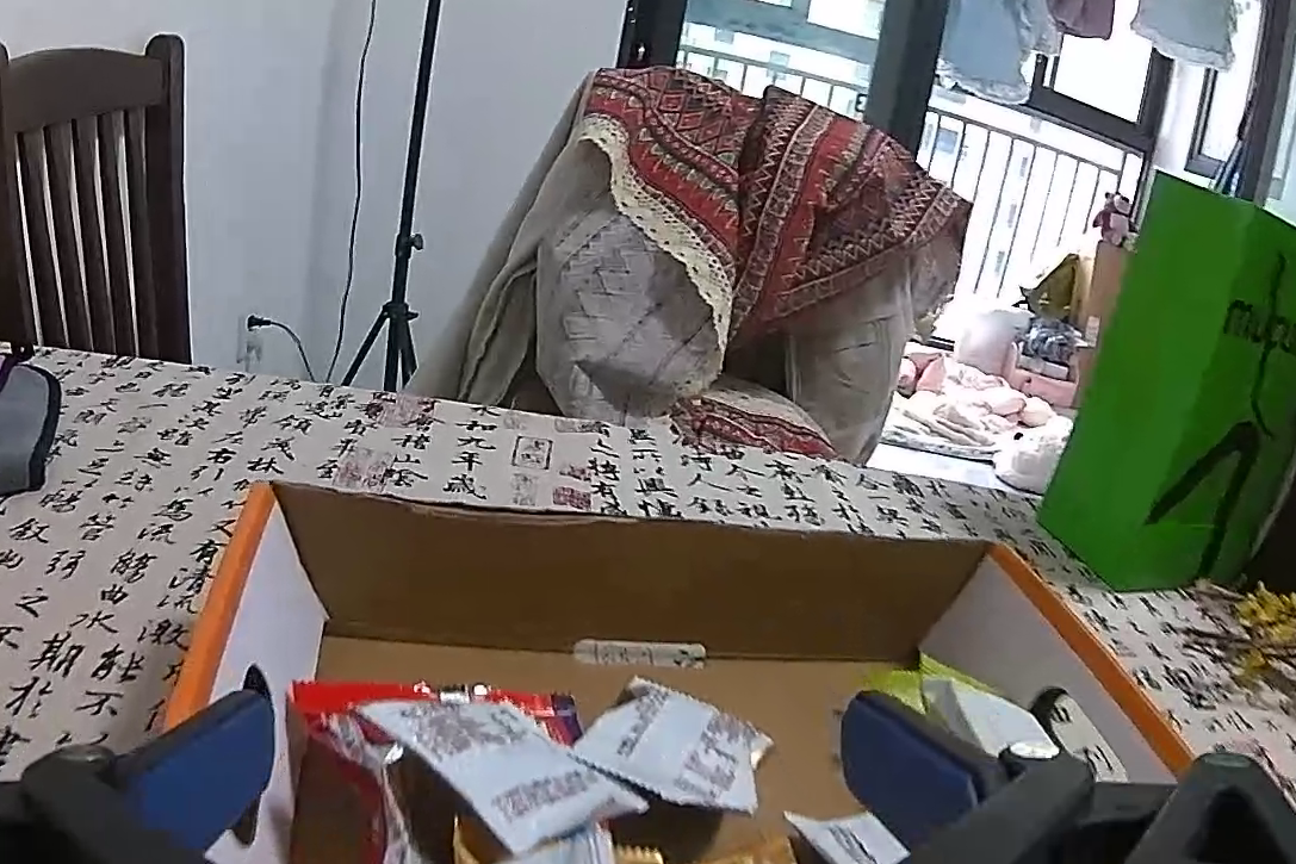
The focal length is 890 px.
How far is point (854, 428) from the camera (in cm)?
122.8
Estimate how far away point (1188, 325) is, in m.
0.451
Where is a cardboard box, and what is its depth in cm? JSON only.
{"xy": [339, 586], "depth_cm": 35.2}
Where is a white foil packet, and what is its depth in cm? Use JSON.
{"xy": [663, 741], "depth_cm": 29.6}
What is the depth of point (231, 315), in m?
1.415
